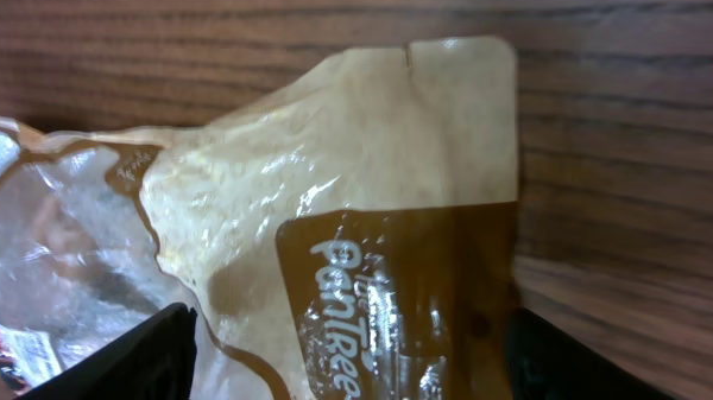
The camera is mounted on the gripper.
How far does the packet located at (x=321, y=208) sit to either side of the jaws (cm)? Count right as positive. -1.1
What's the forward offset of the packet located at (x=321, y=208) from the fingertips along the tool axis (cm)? 3.2
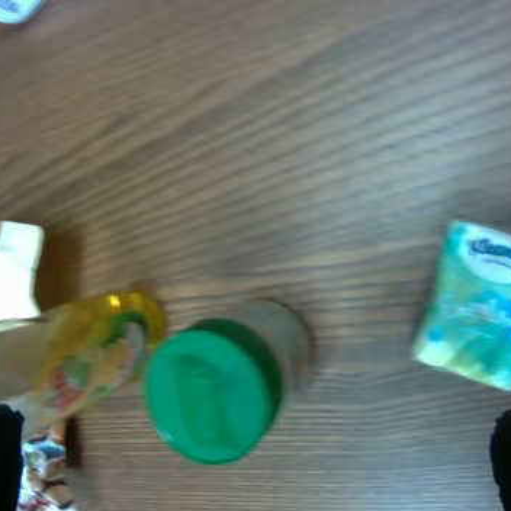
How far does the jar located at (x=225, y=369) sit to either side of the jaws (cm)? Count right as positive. -2.0
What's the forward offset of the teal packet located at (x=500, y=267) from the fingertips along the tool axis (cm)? 12.9
